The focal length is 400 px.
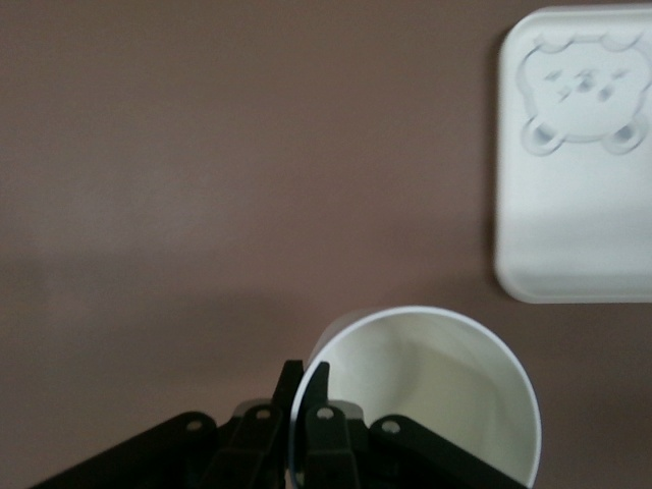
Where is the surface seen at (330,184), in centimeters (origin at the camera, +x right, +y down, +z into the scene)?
(0.1, -5.2, 32.0)

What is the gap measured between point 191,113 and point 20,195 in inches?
6.33

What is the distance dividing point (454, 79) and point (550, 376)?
0.256 m

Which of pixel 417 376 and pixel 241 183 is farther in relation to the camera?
pixel 241 183

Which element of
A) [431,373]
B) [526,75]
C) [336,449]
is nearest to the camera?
[336,449]

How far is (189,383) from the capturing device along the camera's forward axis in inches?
13.30

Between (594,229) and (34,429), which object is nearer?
(594,229)

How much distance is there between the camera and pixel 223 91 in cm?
31.6

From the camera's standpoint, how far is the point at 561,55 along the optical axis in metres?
0.303

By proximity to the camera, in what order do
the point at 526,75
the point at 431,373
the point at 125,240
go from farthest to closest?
the point at 125,240 → the point at 526,75 → the point at 431,373

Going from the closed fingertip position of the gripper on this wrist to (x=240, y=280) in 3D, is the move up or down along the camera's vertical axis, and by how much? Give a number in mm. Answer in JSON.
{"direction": "up", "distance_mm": 36}

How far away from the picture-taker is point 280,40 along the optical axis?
0.312 m

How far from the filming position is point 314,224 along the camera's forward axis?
0.323 metres

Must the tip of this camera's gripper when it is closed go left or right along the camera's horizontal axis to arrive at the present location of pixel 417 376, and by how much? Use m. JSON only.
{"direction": "right", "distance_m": 0.053}

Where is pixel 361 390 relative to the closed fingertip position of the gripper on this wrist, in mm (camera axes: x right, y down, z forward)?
(26, 8, 32)

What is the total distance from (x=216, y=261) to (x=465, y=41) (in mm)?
266

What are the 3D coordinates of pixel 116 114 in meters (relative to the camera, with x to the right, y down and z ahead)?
(-0.174, -0.110, 0.320)

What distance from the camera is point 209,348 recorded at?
0.335 m

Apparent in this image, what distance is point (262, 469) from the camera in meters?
0.093

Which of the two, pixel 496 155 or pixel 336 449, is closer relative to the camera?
pixel 336 449

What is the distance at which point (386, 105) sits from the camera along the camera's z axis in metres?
0.313

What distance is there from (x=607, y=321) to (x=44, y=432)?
49.2 centimetres

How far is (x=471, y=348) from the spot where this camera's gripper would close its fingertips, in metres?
0.074

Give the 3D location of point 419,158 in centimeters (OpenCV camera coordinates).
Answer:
(7.2, -7.3, 31.6)

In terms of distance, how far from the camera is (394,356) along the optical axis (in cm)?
19.4

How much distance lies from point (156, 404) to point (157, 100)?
0.257m

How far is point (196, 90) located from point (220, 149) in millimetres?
51
